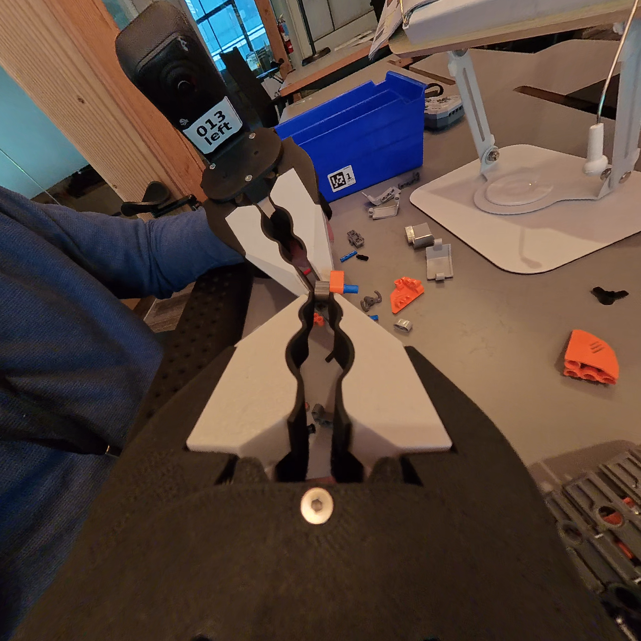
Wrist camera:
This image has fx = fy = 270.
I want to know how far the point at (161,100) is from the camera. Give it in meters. The depth is 0.164 m.
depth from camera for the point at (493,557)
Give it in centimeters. About 4.3 cm from the camera.
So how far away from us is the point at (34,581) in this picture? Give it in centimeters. Its depth is about 21.0 cm.
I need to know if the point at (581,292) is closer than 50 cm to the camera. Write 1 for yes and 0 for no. 1
